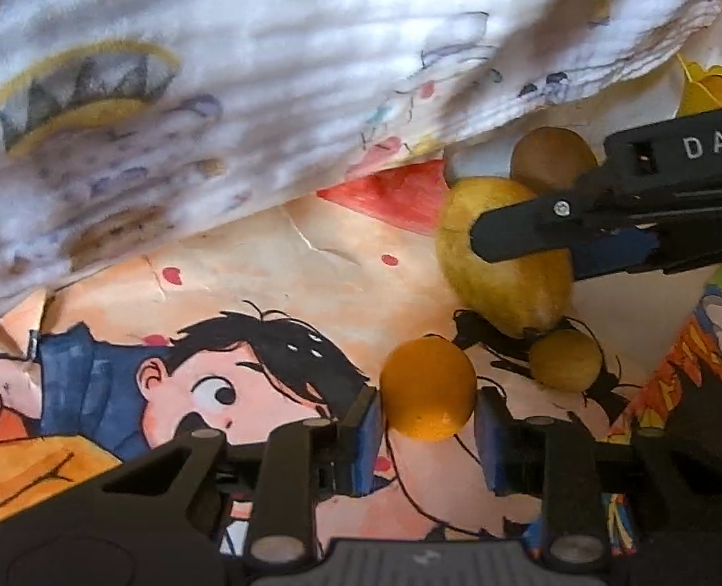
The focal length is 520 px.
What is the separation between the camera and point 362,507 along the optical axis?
0.487ft

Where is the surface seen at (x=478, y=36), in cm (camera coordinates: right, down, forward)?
(3.3, -7.7, 13.6)

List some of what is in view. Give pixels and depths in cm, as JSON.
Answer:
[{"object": "yellow-green mango-shaped fruit", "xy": [503, 275], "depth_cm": 18.1}, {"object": "brown kiwi", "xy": [551, 158], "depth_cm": 25.2}, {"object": "white printed cloth", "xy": [252, 7], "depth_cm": 8.8}, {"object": "small yellow round fruit", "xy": [565, 361], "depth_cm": 18.5}, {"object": "cartoon-printed cover", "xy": [259, 351], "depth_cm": 17.7}, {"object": "small round orange fruit", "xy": [429, 385], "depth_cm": 14.3}]

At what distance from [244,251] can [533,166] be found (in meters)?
0.16

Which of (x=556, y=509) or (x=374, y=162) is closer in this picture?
(x=556, y=509)

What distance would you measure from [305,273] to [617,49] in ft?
0.65

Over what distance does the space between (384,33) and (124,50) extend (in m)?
0.07

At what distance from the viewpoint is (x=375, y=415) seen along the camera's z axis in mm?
130

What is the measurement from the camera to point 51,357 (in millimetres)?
149

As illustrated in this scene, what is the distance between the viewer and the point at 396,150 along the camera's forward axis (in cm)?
18.5

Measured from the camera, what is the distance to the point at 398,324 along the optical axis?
7.90 inches

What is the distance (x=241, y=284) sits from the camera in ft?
0.63

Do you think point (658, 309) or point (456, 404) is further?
point (658, 309)

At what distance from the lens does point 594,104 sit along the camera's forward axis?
0.32 m

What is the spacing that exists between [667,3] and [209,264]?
267mm

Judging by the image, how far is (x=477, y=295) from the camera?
191mm

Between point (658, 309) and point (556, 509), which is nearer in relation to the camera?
point (556, 509)

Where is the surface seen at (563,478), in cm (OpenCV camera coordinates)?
(3.2, 3.1, 7.5)
